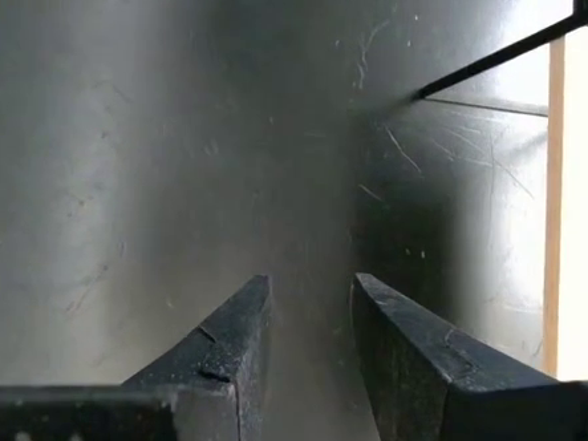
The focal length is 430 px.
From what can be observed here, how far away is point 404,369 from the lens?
0.076 metres

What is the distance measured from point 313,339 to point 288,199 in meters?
0.119

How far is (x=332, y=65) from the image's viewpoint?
0.377m

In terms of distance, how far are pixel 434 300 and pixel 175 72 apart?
30.0 cm

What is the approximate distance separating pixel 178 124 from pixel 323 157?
12.2 cm

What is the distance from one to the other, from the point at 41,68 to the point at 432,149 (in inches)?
12.96

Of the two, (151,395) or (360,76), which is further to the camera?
(360,76)

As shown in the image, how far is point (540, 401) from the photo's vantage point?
1.76 inches

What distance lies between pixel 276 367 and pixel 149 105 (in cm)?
23.1

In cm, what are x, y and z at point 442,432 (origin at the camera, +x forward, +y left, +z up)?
(6.4, -2.2, -3.1)

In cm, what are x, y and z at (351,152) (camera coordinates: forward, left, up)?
(38.1, -4.9, 6.0)

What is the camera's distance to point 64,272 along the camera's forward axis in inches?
12.05

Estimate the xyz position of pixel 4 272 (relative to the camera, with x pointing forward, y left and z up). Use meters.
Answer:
(0.294, 0.203, -0.037)

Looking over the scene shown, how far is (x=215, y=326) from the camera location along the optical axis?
0.245 ft

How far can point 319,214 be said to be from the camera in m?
0.369

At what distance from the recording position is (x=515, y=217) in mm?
437

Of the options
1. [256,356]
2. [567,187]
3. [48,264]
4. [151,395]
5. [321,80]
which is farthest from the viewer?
[321,80]

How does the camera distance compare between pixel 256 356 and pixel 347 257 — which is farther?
pixel 347 257

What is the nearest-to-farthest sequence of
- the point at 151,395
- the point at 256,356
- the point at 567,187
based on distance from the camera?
the point at 151,395 → the point at 256,356 → the point at 567,187

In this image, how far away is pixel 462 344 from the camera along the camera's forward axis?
7.1cm

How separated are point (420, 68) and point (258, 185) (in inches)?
7.54

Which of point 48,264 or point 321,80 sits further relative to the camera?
point 321,80

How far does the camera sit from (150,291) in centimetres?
32.5
